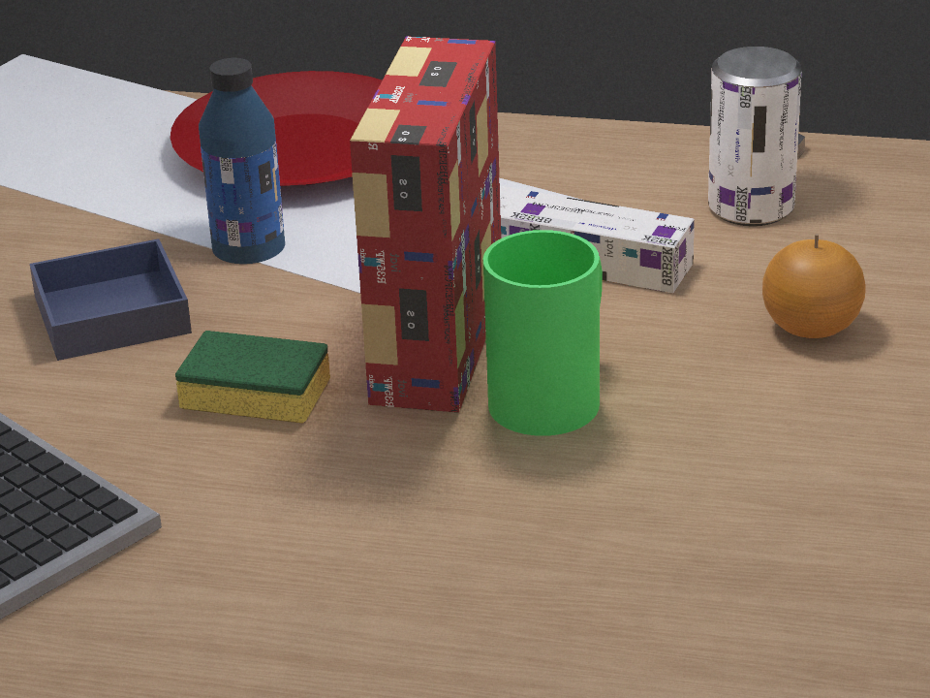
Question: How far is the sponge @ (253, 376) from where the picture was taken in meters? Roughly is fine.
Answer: 1.4 metres

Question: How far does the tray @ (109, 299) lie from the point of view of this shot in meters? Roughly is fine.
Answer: 1.6 metres

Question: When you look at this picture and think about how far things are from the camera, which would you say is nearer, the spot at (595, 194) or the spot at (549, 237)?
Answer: The spot at (549, 237)

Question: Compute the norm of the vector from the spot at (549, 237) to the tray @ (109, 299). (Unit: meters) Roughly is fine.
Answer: 0.4 metres

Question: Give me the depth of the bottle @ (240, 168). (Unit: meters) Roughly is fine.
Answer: 1.6 metres

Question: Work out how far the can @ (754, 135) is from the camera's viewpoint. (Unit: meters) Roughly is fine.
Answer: 1.6 metres

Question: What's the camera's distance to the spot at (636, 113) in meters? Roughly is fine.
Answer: 2.1 metres

